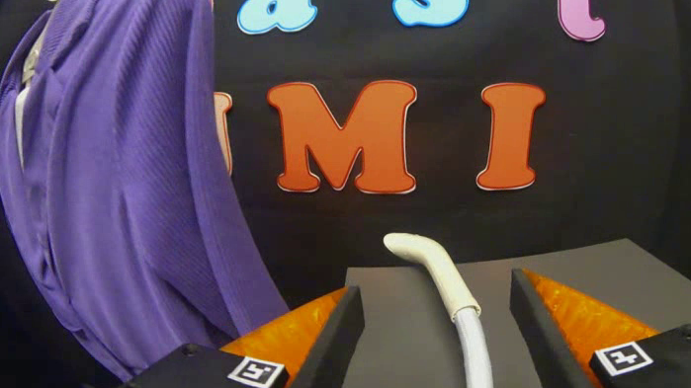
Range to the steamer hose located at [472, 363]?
262 mm
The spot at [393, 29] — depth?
706 mm
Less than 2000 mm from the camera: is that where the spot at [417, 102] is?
yes
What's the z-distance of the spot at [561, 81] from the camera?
675 mm
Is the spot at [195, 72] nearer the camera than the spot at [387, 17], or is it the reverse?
the spot at [195, 72]
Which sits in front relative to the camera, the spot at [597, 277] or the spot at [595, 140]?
the spot at [597, 277]
